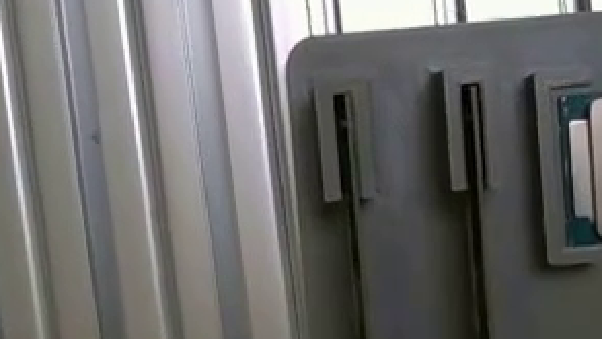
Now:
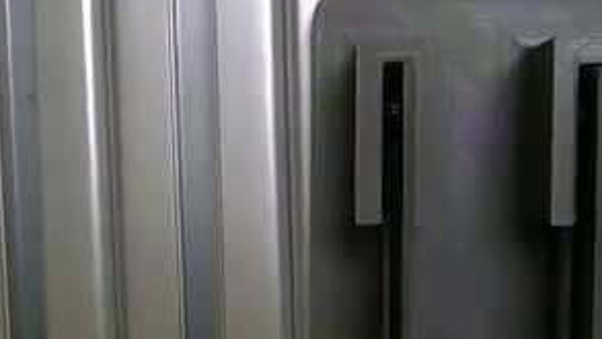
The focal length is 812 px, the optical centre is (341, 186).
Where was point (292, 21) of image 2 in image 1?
[273, 68]
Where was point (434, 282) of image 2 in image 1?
[385, 239]
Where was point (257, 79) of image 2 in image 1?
[252, 110]
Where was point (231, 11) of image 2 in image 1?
[229, 65]
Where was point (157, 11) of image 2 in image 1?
[178, 70]
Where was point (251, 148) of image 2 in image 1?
[252, 159]
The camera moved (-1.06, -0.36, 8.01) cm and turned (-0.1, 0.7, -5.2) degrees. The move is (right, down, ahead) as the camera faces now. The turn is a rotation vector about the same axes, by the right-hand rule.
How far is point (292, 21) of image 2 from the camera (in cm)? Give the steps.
Same point in image 1: (273, 68)
Lens distortion: small
Without the rotation = (273, 68) rotated by (0.1, -0.7, 5.2) degrees = (274, 60)
Shift in y = 60 - 21 = 39 px
Pixels from centre = 60 - 186 = -126 px
Depth = (focal length * move down - pixels from centre * move ahead) / shift = (812 * (-0.36) - (-126) * 8.01) / 39 = (-292.32 - (-1009.26)) / 39 = 716.94 / 39 = 18.4 cm
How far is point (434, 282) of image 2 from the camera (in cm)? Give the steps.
Same point in image 1: (385, 239)
Lens distortion: small
Without the rotation = (385, 239) rotated by (0.1, -0.7, 5.2) degrees = (370, 241)
Shift in x = 370 - 434 = -64 px
Pixels from centre = 370 - 341 = 29 px
Depth = (focal length * move right - pixels from centre * move ahead) / shift = (812 * (-1.06) - 29 * 8.01) / (-64) = (-860.72 - 232.29) / (-64) = -1093.01 / (-64) = 17.1 cm
